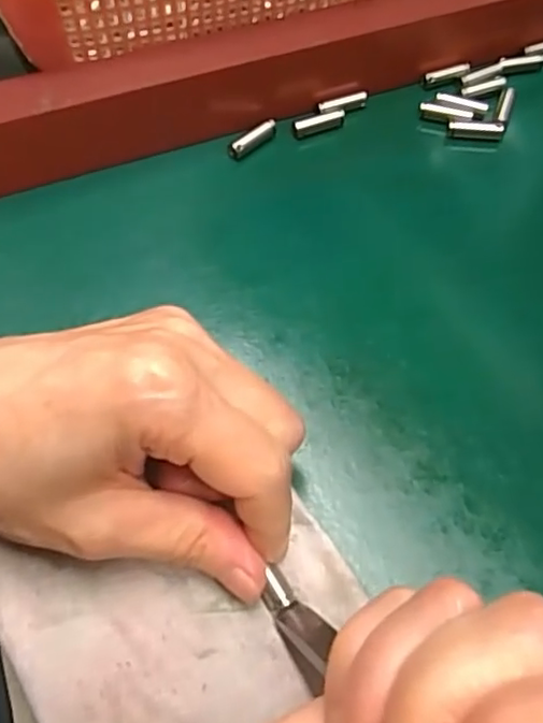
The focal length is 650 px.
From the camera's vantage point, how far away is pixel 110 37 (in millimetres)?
280

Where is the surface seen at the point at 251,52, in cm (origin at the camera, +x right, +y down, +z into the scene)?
(-0.9, -13.2, 26.2)

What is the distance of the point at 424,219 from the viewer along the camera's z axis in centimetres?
77.6

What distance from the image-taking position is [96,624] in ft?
0.638

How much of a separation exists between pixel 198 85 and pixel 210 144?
0.106 feet

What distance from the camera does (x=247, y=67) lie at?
266 millimetres

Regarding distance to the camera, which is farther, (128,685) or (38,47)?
(38,47)

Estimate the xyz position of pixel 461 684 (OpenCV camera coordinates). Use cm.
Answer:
(3.2, 5.3, 11.5)

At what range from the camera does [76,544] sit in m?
0.177

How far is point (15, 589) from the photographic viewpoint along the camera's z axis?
19.7 cm

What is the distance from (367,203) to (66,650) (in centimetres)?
67.9

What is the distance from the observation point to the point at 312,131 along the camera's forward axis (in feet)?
0.953

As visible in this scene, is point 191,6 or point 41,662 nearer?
point 41,662

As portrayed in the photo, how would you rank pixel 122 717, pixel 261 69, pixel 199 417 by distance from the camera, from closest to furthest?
pixel 199 417
pixel 122 717
pixel 261 69

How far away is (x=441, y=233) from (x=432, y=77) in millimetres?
493

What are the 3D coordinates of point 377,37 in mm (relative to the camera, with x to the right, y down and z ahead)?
(49, -149, 278)

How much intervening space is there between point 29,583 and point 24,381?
6.4 centimetres

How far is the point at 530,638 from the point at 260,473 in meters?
0.072

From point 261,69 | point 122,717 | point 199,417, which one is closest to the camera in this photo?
point 199,417

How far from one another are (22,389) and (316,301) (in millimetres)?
718

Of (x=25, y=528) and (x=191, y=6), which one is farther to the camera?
(x=191, y=6)

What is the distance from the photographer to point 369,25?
0.272m

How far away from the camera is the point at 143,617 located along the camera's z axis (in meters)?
0.196
